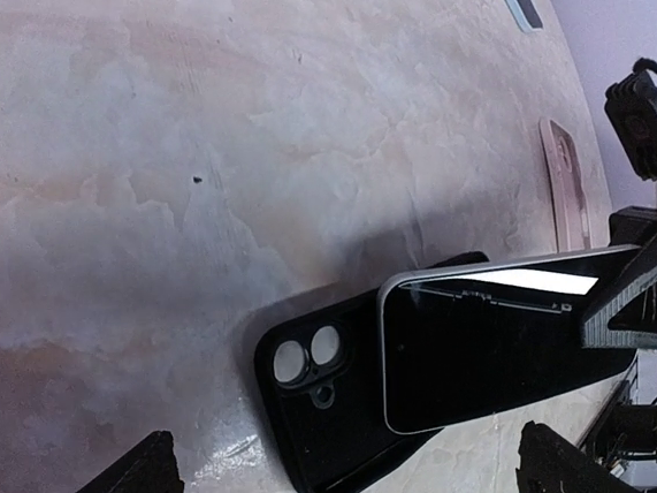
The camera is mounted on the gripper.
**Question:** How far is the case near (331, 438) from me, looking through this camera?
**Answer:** Estimated at 0.149 m.

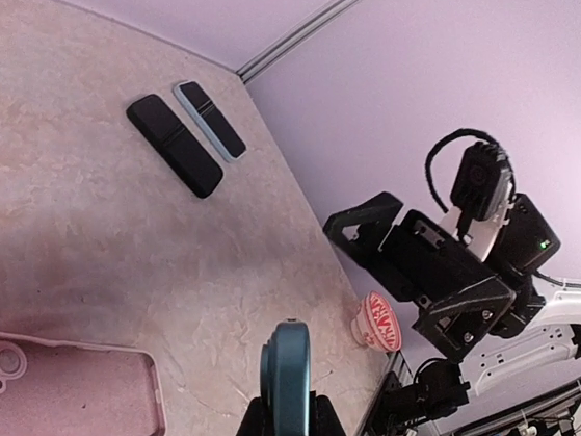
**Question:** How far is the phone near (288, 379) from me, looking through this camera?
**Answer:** Estimated at 0.071 m.

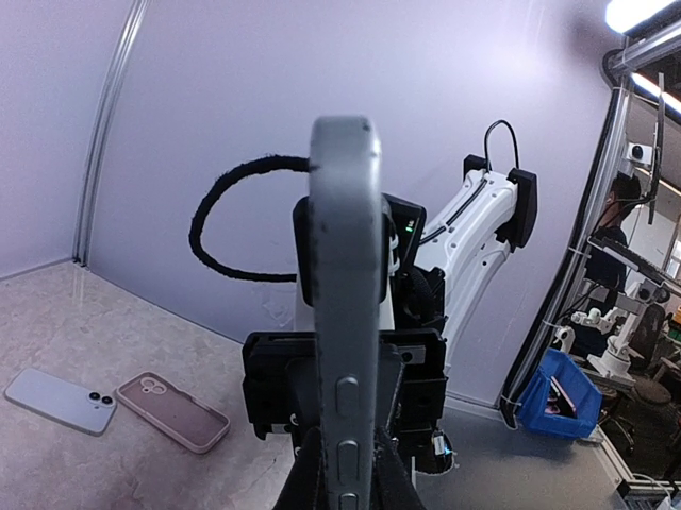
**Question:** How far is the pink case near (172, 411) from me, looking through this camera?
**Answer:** Estimated at 0.425 m.

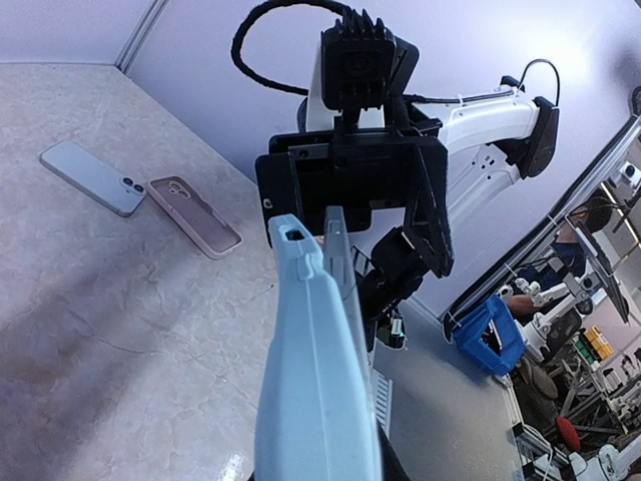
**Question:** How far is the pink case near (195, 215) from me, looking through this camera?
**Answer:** Estimated at 0.473 m.

